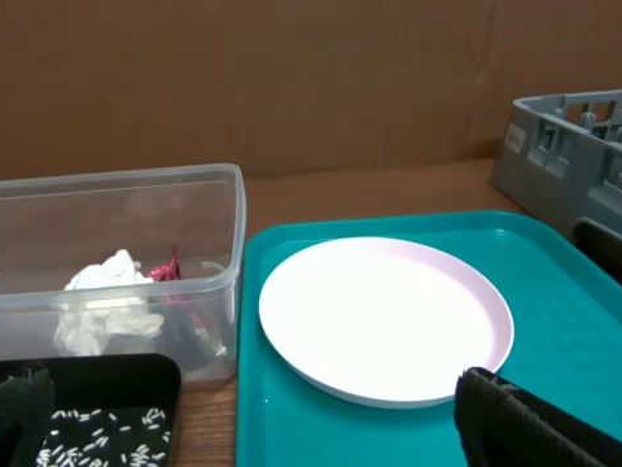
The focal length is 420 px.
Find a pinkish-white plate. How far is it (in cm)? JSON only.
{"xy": [386, 317], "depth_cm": 33.8}
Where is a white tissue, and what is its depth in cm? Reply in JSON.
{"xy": [95, 319], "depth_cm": 25.3}
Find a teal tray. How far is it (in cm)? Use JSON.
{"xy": [590, 352], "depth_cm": 29.6}
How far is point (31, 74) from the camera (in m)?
0.564
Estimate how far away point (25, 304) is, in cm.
24.1
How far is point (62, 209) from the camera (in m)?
0.412
